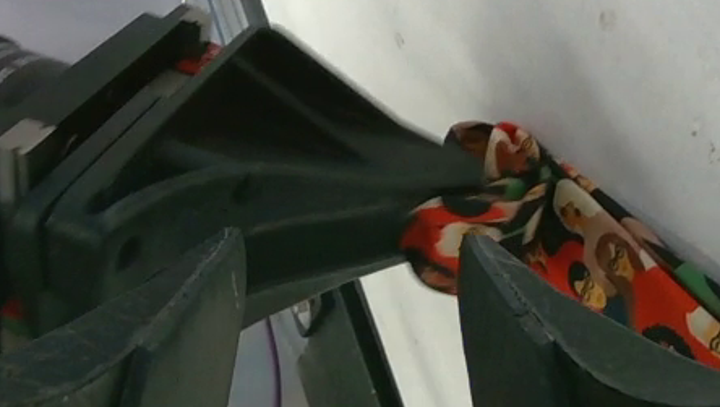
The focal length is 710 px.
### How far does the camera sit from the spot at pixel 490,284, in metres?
0.113 metres

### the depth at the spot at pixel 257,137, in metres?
0.188 metres

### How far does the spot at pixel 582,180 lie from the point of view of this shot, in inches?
8.2 inches

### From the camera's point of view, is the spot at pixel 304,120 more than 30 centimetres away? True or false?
false

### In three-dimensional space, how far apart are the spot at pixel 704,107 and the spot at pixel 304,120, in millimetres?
102 millimetres

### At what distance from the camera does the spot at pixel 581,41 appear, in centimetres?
20.2 centimetres

